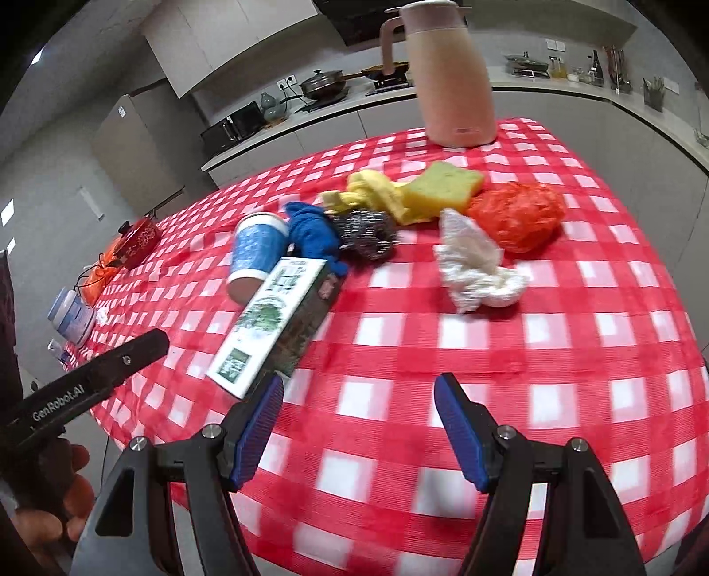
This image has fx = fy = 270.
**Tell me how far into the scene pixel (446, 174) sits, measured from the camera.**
26.4 centimetres, roughly.

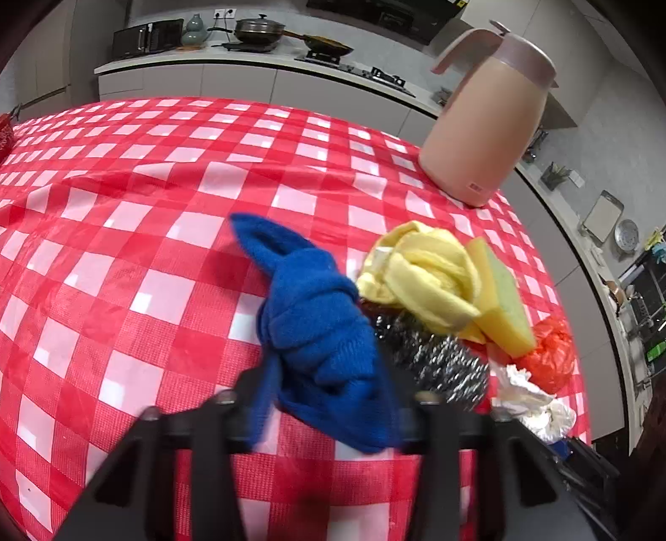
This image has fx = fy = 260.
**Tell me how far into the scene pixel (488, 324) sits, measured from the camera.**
15.2 centimetres, roughly.

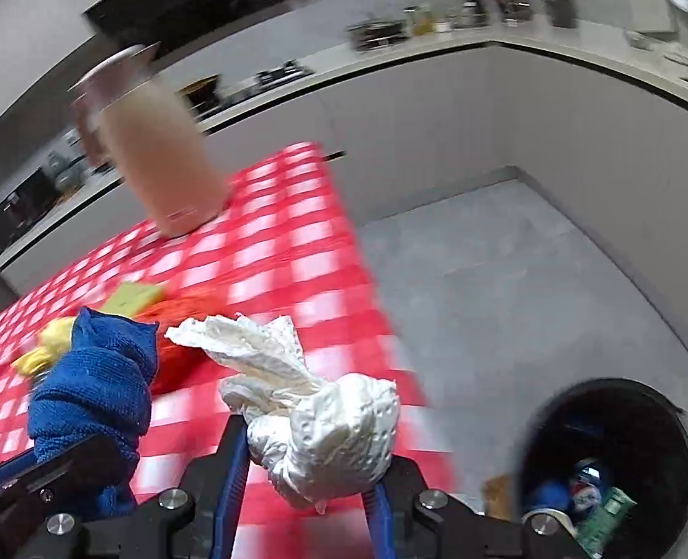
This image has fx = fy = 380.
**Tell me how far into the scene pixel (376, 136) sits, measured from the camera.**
167.7 centimetres, roughly.

